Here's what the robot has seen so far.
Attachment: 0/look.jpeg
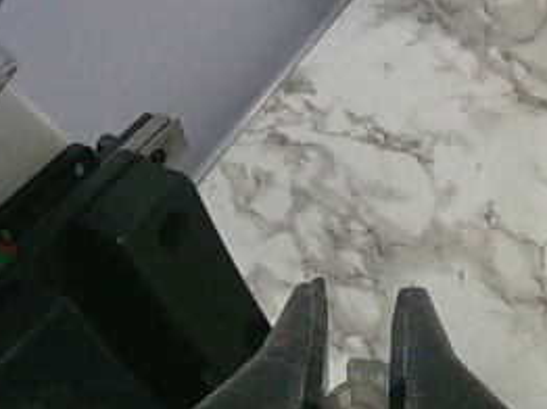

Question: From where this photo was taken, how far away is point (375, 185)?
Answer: It's roughly 610 millimeters from the lens.

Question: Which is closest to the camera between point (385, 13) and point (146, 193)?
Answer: That's point (146, 193).

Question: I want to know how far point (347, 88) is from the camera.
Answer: Approximately 674 millimeters.

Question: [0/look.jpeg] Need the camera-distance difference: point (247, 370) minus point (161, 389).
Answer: Just about -67 millimeters.

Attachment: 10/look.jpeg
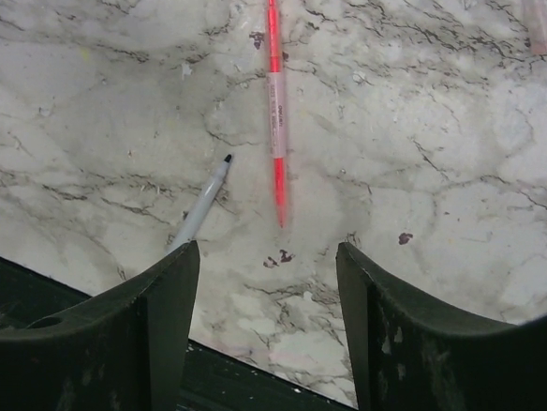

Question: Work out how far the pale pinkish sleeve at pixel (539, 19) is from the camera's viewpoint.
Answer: The pale pinkish sleeve at pixel (539, 19) sits about 193 millimeters away.

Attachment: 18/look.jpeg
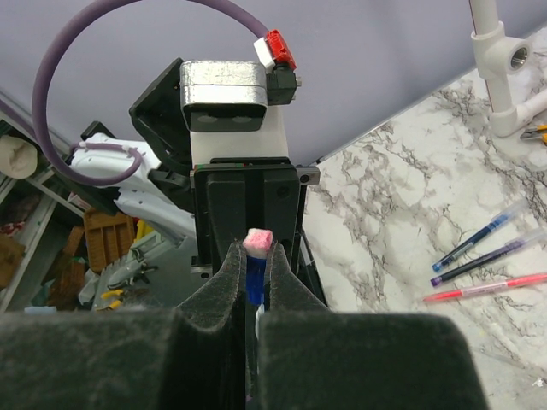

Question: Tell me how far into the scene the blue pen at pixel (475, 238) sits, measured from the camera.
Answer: It's about 428 millimeters away.

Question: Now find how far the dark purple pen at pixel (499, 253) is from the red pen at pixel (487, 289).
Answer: Straight line: 50 millimeters.

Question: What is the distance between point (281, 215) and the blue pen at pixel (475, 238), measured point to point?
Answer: They're about 346 millimeters apart.

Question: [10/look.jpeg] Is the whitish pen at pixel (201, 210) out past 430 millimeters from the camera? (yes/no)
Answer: no

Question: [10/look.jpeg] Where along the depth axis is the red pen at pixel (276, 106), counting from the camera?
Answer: 214 millimeters, roughly.

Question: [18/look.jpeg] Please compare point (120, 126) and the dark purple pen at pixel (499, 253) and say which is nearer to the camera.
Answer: The dark purple pen at pixel (499, 253), it seems.

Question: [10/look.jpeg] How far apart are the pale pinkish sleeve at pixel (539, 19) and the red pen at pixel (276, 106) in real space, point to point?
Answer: About 151 millimeters apart.

